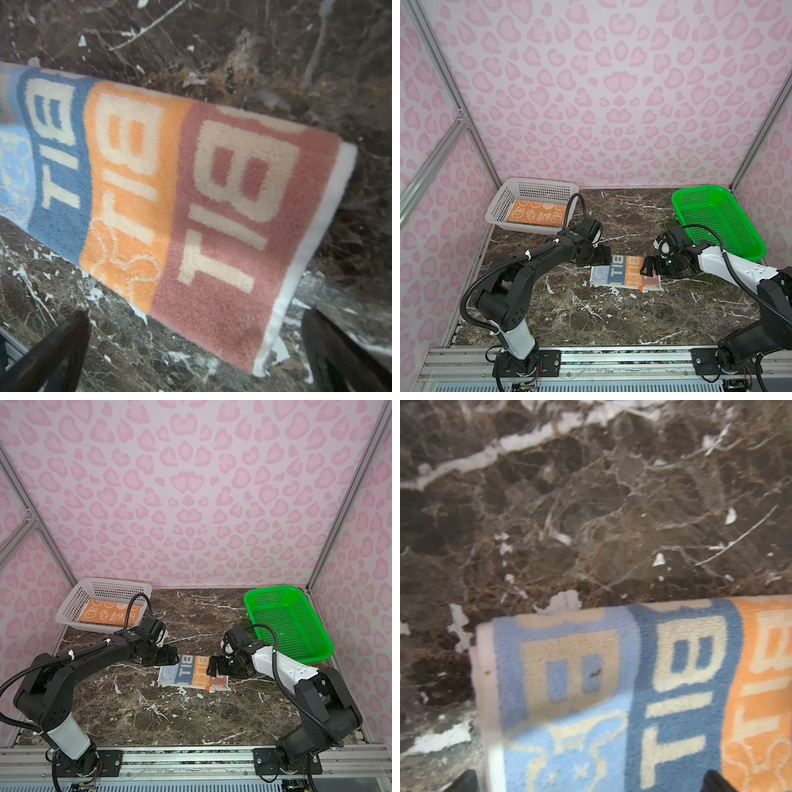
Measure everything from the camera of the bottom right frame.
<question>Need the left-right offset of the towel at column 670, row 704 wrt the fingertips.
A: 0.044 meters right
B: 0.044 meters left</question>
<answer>A</answer>
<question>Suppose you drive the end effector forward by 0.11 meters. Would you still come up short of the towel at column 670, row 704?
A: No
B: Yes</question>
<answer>A</answer>
